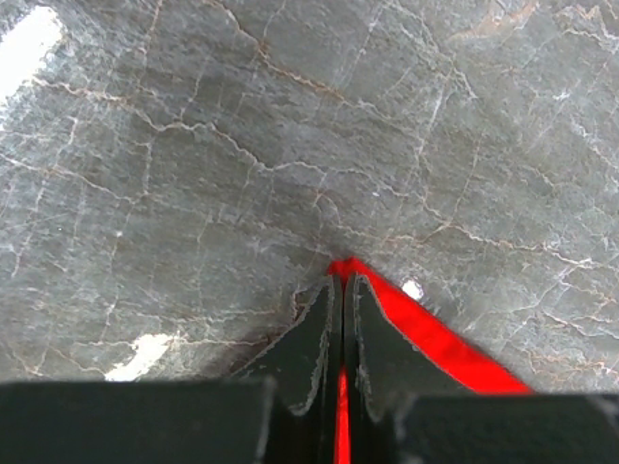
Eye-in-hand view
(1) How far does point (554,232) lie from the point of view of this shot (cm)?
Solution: Point (554,232) sits about 17.2 cm away.
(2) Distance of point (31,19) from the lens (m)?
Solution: About 0.110 m.
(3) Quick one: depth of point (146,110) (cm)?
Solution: Roughly 12.3 cm.
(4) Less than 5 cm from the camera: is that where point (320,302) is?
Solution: no
